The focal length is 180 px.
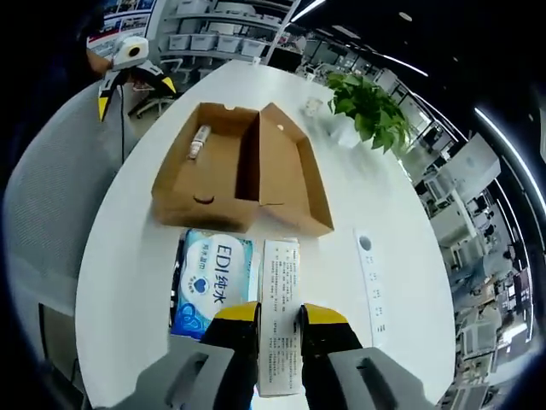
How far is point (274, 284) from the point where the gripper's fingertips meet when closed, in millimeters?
24

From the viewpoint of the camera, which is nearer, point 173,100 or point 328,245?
point 328,245

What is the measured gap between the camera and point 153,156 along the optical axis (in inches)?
12.35

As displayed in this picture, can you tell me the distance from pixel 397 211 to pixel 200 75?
2653 millimetres

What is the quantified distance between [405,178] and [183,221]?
1.05m

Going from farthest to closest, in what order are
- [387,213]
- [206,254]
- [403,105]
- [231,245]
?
[403,105]
[387,213]
[231,245]
[206,254]

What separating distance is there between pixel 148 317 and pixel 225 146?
0.39 m

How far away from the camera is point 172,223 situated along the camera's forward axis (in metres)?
0.26

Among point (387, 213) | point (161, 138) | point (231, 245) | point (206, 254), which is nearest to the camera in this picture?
point (206, 254)

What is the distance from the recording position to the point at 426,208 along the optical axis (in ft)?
7.79

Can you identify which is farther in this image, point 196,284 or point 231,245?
point 231,245

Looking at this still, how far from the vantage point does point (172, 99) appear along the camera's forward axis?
1509 millimetres

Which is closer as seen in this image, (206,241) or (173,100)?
(206,241)

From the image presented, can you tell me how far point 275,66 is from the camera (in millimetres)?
1913

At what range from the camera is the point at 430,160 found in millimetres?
3706

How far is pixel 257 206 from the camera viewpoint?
243 mm

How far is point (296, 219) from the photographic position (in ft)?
0.91

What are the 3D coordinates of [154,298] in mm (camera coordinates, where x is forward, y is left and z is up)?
(197, 185, -115)

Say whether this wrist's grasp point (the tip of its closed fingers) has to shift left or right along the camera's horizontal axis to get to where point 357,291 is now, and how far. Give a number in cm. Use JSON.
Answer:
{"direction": "right", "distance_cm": 14.6}

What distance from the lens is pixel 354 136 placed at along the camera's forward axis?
602 mm

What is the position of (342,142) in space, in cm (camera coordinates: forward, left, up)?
(63.9, -24.1, 30.7)

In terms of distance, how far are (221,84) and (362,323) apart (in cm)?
100.7

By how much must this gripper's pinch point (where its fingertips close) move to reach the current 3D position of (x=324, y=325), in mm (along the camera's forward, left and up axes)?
(-48, -11, 1)

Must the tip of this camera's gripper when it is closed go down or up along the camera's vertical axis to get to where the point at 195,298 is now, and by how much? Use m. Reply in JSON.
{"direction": "down", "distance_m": 0.031}

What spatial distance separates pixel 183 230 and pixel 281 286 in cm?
22.5

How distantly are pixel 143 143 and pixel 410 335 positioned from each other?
0.85 m

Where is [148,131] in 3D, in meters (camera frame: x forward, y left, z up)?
(0.340, 0.357, 0.234)
